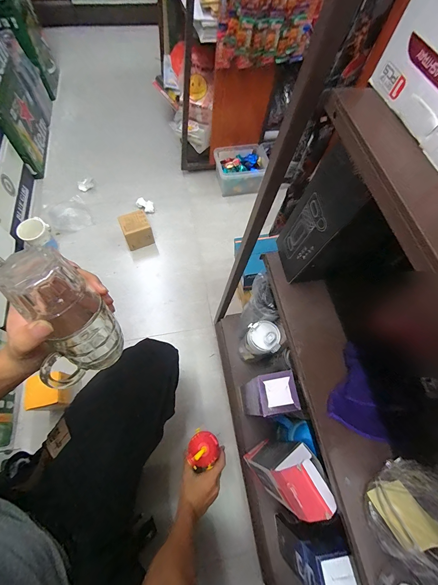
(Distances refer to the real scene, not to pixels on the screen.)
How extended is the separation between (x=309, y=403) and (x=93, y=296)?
0.34 m

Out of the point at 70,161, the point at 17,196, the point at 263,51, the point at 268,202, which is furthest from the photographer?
the point at 70,161

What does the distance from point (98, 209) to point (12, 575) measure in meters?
1.05

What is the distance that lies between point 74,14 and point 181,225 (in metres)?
1.40

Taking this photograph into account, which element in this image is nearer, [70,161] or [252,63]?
[252,63]

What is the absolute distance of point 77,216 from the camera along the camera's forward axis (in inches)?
41.13

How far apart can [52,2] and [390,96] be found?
79.22 inches

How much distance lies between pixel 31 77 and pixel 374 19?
1428 mm

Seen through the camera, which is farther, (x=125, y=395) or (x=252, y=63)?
(x=252, y=63)

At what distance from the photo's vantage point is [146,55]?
4.842 feet

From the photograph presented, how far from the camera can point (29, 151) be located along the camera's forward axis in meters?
1.03

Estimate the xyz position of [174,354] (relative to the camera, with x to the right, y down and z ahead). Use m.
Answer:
(-0.101, 0.139, 0.605)

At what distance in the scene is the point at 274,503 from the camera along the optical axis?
601mm

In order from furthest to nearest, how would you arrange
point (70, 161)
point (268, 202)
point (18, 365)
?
point (70, 161) → point (268, 202) → point (18, 365)

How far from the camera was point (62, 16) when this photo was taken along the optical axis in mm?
1413

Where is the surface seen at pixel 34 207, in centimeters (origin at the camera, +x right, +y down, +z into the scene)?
(-72.2, -33.3, 105.4)

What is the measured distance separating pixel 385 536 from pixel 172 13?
1.78 m

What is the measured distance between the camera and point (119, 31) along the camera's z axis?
1504 millimetres

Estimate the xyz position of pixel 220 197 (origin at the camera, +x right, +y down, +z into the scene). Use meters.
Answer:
(0.007, -0.421, 1.188)

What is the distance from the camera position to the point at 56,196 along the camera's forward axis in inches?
43.73

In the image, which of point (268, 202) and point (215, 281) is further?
point (215, 281)

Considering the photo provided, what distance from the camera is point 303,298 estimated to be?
0.46 meters

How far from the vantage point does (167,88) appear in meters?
1.14
